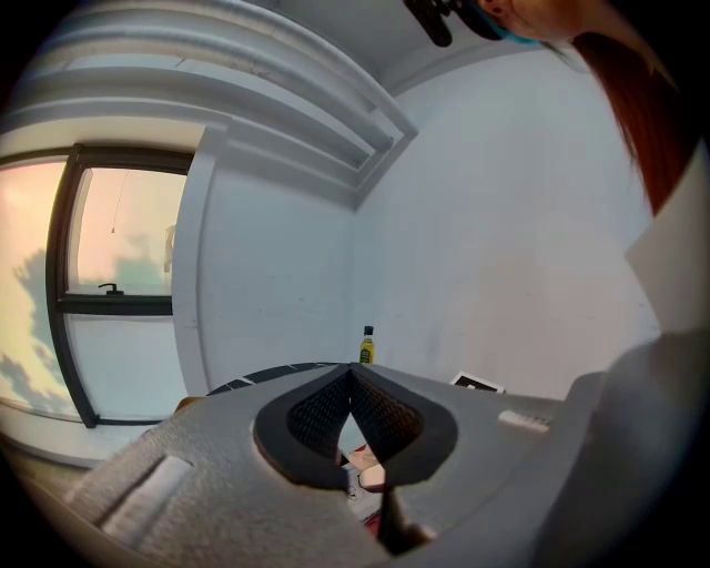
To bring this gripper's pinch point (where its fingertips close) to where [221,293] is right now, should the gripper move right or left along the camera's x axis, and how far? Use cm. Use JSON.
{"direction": "left", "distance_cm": 64.2}

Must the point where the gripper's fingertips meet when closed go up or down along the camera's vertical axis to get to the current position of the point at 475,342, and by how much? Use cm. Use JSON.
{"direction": "down", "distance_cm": 21.5}

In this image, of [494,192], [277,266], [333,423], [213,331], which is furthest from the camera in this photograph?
[277,266]

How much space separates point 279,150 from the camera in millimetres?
795

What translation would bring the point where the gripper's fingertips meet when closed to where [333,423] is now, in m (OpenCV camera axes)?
(-0.019, 0.023, -0.034)

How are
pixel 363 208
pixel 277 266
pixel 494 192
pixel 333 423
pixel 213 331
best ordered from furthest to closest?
1. pixel 363 208
2. pixel 277 266
3. pixel 213 331
4. pixel 494 192
5. pixel 333 423

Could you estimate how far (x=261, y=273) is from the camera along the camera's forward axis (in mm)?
811

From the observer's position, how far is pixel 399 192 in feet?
3.115

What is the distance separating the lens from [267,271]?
2.734 feet

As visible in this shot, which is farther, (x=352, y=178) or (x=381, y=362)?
(x=352, y=178)

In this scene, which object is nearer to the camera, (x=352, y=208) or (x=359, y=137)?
(x=359, y=137)

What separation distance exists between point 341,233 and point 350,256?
181mm

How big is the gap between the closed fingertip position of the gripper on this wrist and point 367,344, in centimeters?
53.6

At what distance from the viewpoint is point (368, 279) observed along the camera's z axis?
111.5 cm

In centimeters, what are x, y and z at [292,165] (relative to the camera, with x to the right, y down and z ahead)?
(-37.6, -71.5, 86.7)

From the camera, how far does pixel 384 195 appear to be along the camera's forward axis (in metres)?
1.033

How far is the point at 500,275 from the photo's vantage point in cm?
57.6

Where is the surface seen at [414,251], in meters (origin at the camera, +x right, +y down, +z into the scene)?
(0.332, -0.174, 0.882)

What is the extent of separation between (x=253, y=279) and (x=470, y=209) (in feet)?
3.691

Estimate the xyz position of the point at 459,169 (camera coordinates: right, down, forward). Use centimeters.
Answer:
(54.5, -58.7, 68.1)

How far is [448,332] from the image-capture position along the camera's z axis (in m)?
0.732

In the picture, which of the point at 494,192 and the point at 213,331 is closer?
the point at 494,192

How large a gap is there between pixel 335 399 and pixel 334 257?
1.078 m

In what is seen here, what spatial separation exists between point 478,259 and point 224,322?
1.229m

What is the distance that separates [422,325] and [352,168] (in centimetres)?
126.1

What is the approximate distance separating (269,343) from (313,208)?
0.854 meters

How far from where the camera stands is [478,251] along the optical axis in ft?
2.120
